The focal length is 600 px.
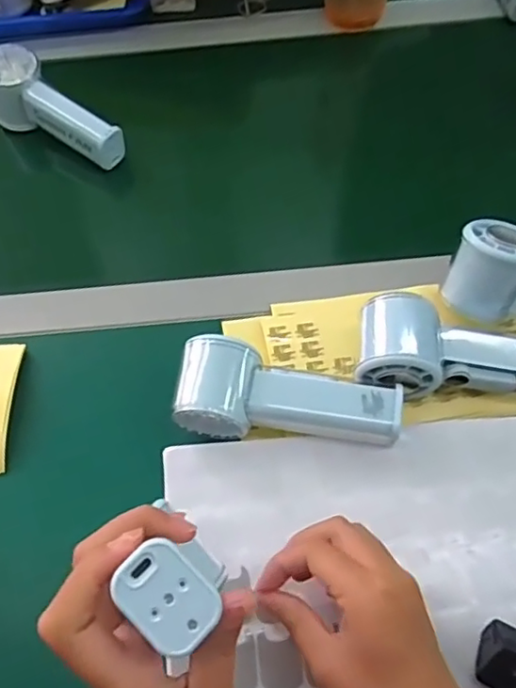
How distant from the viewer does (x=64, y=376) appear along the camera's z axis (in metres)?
0.449

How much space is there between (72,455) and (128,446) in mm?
43

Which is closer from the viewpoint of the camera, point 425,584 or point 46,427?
point 425,584

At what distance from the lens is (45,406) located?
440mm

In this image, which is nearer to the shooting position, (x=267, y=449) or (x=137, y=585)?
(x=137, y=585)

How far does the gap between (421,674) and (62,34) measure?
2.266ft

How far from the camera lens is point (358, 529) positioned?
352 mm

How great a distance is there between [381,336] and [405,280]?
84 millimetres

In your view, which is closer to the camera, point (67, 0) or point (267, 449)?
point (267, 449)

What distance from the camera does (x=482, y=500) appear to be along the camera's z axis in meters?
0.391

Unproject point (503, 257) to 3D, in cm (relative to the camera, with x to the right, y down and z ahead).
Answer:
(16.9, -5.9, 42.6)

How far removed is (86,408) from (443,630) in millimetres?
282

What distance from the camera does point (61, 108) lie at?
537 mm

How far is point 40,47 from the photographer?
26.00 inches

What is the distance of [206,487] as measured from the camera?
0.409m

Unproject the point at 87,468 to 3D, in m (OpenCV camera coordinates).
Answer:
(-0.126, 0.092, 0.428)

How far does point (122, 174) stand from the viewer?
57.5 centimetres

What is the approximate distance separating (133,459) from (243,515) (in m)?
0.091

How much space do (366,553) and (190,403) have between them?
146 millimetres

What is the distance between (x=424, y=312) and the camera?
43.4 centimetres

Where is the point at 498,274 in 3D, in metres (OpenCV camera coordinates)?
(0.170, -0.049, 0.438)

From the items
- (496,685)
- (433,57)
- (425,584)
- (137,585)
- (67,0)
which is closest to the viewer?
(137,585)

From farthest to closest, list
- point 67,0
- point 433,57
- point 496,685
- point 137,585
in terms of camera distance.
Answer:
point 433,57
point 67,0
point 496,685
point 137,585
